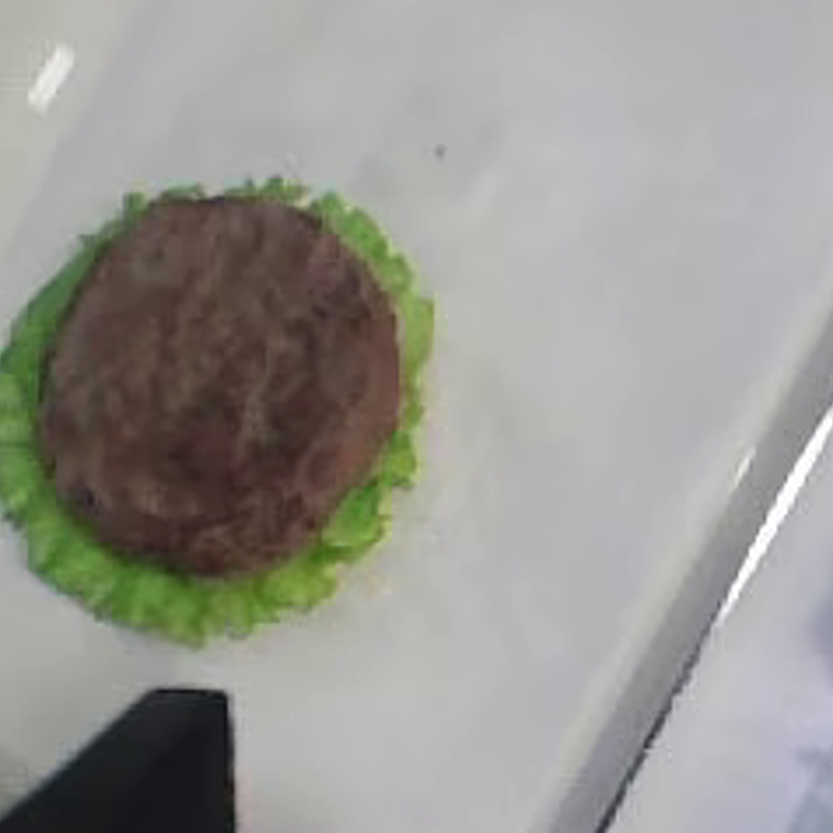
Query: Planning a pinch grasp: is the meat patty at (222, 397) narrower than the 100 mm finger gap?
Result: yes
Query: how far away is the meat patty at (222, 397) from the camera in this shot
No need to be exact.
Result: approx. 401 mm
